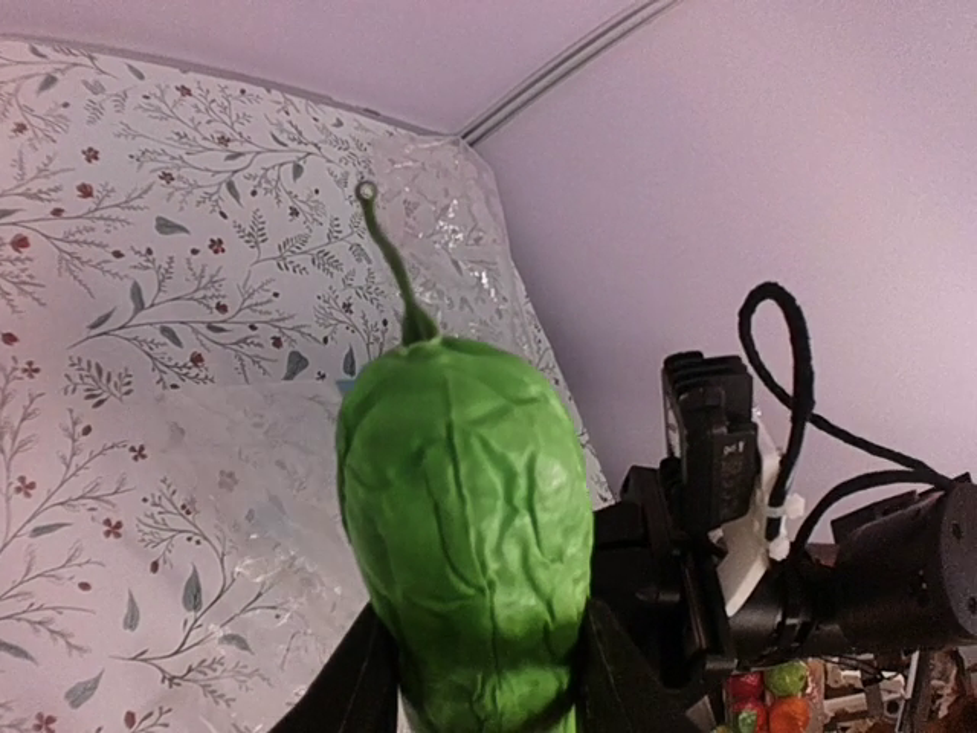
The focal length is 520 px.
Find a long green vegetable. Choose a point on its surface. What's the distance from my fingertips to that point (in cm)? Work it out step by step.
Where the fingertips would meet: pixel (485, 622), depth ≈ 9.4 cm
Long green vegetable: pixel (466, 500), depth ≈ 6.6 cm
Ahead = object depth − fingertip depth = 6.6 − 9.4 = -2.8 cm
Right of the fingertips ≈ -0.3 cm
Down from the fingertips ≈ -3.4 cm
Total distance = √(ahead² + right² + down²) = √((-2.8)² + (-0.3)² + (-3.4)²) = 4.4 cm
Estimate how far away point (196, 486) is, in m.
0.311
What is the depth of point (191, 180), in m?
0.399
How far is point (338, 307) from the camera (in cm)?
48.4
